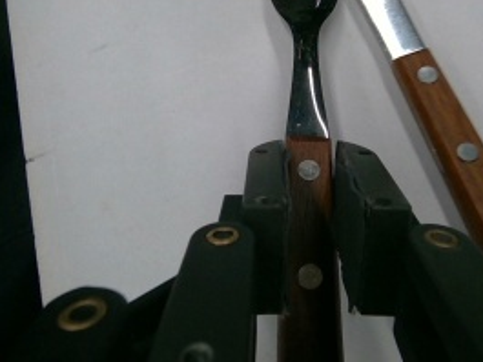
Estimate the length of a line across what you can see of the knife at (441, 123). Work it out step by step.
Actual size ≈ 1.4 cm
Edges: (424, 133), (463, 111)
Size in the image = √((463 - 424)² + (133 - 111)²) = 45 px
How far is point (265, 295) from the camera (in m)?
0.073
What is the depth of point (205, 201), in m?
0.123
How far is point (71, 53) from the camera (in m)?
0.140
